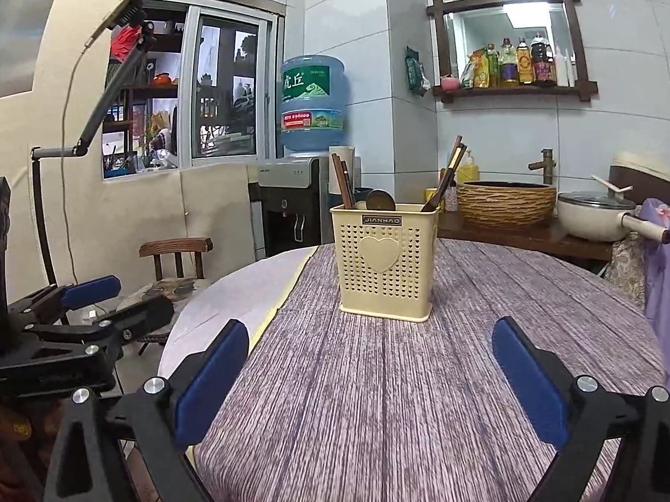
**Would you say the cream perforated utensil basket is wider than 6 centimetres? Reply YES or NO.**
YES

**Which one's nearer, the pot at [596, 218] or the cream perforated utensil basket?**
cream perforated utensil basket

